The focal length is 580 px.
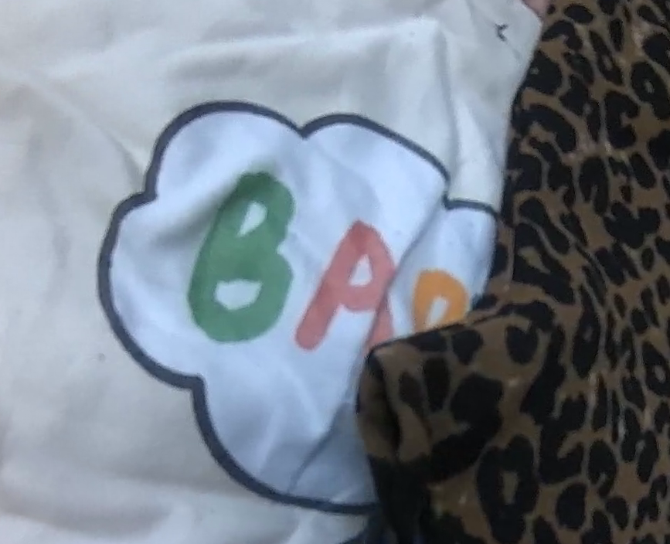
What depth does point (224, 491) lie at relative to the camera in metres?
0.14

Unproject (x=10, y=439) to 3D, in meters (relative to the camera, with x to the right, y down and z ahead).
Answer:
(-0.081, 0.036, 0.123)

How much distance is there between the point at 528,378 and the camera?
0.18 metres

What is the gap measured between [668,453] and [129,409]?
8.61 inches

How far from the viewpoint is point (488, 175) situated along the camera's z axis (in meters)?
0.21

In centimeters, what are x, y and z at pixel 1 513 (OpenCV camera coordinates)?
(-8.5, 5.4, 11.8)

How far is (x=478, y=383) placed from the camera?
0.17 metres

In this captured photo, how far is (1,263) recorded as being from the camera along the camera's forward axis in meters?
0.13

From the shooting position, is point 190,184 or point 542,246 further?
point 542,246

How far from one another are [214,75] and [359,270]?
2.97 inches

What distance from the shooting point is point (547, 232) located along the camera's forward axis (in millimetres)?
203

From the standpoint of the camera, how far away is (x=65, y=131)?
0.15 m

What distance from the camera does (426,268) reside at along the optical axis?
186 millimetres

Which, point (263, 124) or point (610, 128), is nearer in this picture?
point (263, 124)

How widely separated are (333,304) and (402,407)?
3.6 cm

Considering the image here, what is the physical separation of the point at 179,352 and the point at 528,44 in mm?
198

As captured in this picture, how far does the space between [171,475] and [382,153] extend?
0.391ft

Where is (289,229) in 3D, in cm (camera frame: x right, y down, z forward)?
(-1.3, -1.2, 16.8)

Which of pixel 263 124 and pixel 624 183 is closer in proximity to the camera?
pixel 263 124

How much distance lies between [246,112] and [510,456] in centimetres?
13.6

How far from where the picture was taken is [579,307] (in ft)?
0.65
